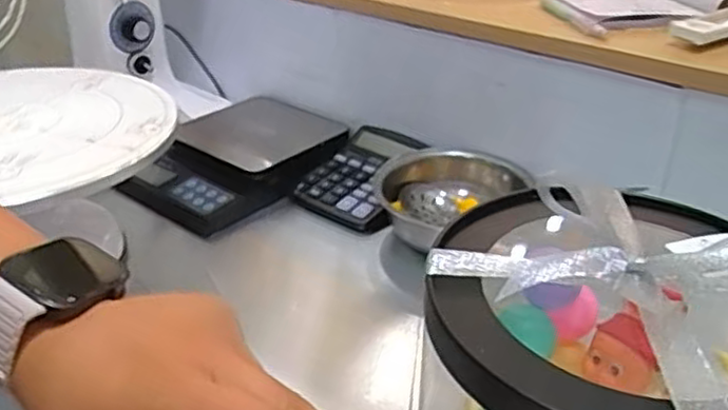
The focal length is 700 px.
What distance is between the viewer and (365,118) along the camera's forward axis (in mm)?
857

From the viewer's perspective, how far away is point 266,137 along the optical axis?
833mm

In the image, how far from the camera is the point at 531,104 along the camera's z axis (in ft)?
2.349

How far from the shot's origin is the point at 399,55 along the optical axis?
78.5 cm

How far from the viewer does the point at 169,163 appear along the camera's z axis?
2.647 feet

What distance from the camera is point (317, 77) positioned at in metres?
0.882

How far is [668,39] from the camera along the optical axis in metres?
0.647

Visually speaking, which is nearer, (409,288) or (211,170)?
(409,288)

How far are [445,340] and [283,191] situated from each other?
50.3 centimetres

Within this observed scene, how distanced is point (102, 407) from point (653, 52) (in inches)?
22.40

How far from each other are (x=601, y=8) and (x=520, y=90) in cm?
11.7

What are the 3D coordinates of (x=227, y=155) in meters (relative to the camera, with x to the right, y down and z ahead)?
(-0.154, -0.056, 0.789)

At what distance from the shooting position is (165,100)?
0.661 metres

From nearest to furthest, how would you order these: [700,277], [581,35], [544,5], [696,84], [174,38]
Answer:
[700,277]
[696,84]
[581,35]
[544,5]
[174,38]

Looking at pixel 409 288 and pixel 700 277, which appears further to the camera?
pixel 409 288

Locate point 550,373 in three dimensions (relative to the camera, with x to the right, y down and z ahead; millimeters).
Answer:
(71, 64, 269)

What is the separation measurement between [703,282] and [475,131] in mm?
492

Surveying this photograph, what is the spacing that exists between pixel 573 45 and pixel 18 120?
509 mm

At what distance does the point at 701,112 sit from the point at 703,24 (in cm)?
9.5

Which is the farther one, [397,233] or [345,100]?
[345,100]

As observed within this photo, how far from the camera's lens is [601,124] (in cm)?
68.1

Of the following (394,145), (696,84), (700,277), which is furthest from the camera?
(394,145)

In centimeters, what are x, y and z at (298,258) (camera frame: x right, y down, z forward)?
(-6.6, 5.4, 70.8)
